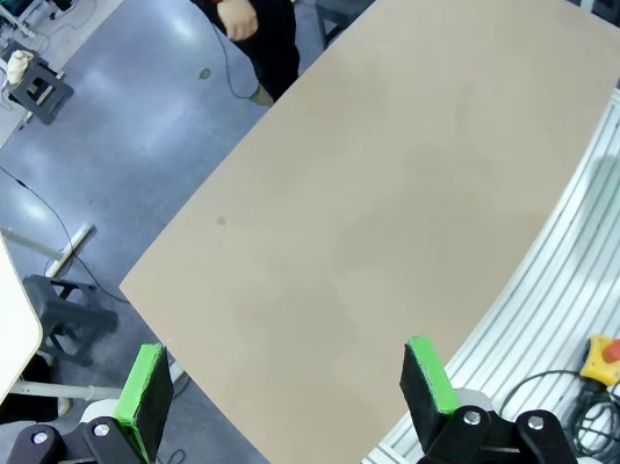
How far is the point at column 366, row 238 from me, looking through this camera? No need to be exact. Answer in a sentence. Relative to the camera, the point at column 366, row 238 sits at a depth of 0.74 m.
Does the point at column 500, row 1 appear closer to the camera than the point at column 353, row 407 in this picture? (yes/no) no
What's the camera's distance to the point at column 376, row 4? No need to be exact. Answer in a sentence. The distance from the camera to the point at column 376, row 4 is 0.94 m.
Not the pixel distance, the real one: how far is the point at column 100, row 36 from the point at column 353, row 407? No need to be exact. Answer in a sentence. The point at column 100, row 36 and the point at column 353, row 407 are 3.43 m apart.
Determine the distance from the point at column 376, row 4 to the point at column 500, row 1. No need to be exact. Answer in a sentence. distance from the point at column 376, row 4 to the point at column 500, row 1 is roughly 0.31 m
